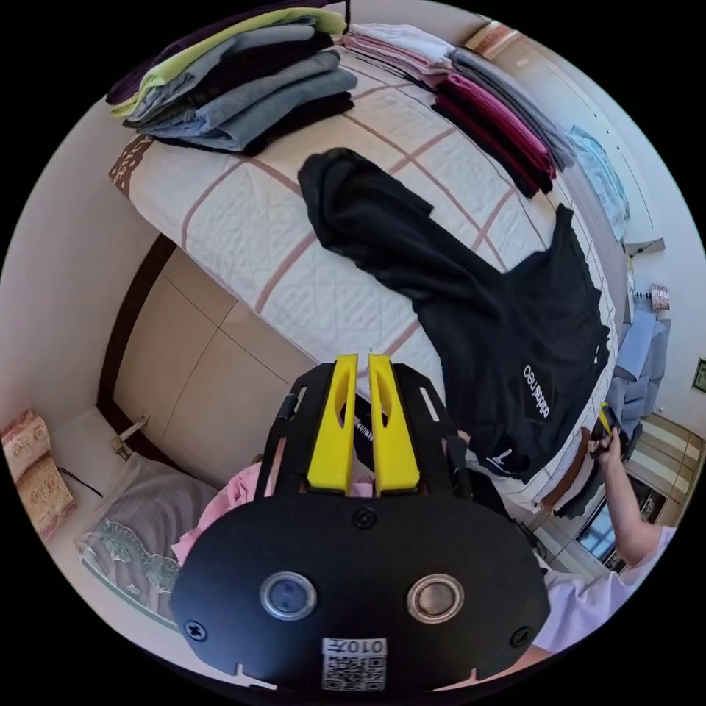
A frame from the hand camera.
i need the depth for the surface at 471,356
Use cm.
Looks like 28.5 cm.
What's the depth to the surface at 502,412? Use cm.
32.1 cm or so.
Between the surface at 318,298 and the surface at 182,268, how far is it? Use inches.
Approximately 35.0 in.
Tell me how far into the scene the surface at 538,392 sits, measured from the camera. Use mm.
Somewhere near 344 mm.
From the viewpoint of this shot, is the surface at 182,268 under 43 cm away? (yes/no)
No.
